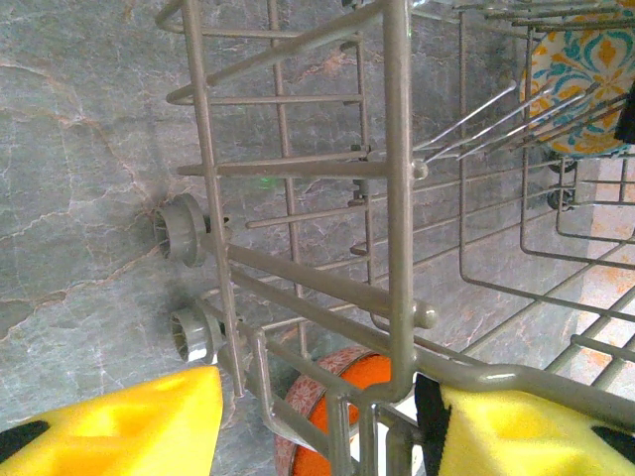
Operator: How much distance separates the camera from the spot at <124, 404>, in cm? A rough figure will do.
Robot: 7 centimeters
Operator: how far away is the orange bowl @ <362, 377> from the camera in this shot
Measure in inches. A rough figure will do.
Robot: 8 inches
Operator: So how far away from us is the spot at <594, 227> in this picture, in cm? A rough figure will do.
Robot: 66 centimeters
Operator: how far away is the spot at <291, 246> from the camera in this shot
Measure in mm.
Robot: 234 millimeters
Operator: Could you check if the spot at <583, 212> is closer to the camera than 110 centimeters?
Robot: yes
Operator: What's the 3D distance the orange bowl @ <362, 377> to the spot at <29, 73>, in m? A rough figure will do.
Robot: 0.21 meters
